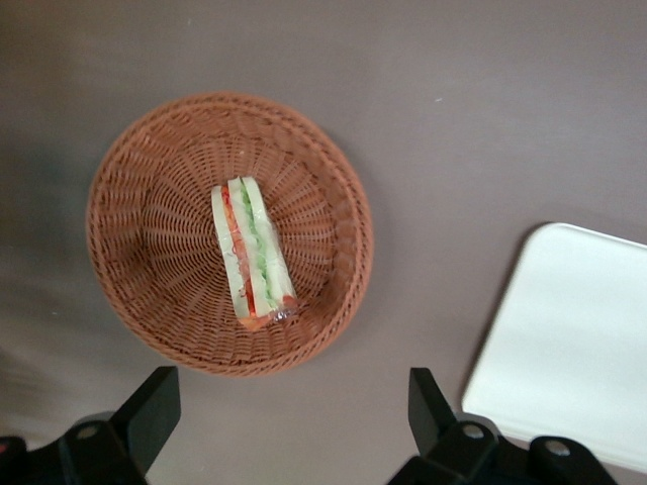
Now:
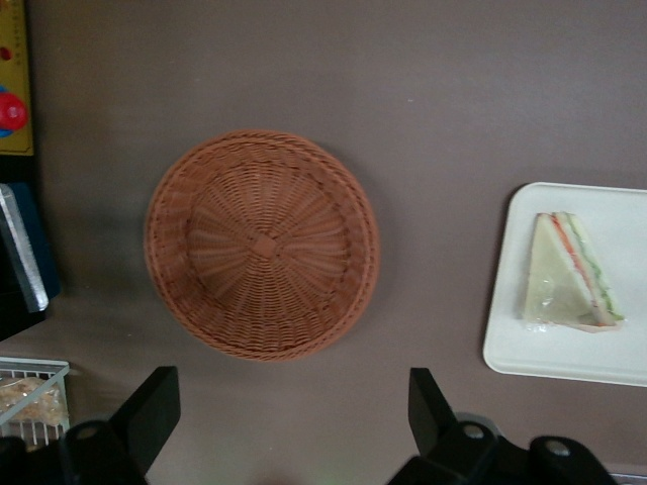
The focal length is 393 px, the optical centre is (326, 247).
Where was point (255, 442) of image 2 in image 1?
[184, 459]
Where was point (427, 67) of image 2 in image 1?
[465, 64]
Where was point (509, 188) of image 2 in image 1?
[528, 223]
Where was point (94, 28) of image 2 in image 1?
out of view
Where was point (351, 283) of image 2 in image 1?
[330, 300]
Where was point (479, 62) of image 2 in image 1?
[526, 71]
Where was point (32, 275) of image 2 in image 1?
out of view
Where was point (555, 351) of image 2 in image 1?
[540, 412]
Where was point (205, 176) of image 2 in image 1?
[178, 141]
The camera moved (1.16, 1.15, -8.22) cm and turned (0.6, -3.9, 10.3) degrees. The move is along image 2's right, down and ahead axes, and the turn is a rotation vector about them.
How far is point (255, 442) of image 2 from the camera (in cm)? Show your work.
In image 1: (184, 459)
Lens distortion: small
With the camera's turn undone = (184, 459) rotated by (-0.6, 3.9, -10.3) degrees = (252, 480)
Disparity in y = 480 - 442 = 38 px
Pixels from centre = 480 - 247 = 233 px
Depth = (focal length × move down - pixels from centre × move ahead) / disparity = (393 × 1.15 - 233 × (-8.22)) / 38 = (451.95 - (-1915.26)) / 38 = 2367.21 / 38 = 62.3 cm
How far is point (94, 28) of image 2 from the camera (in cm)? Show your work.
In image 1: out of view, so can't triangulate
Estimated depth ≈ 48.7 cm
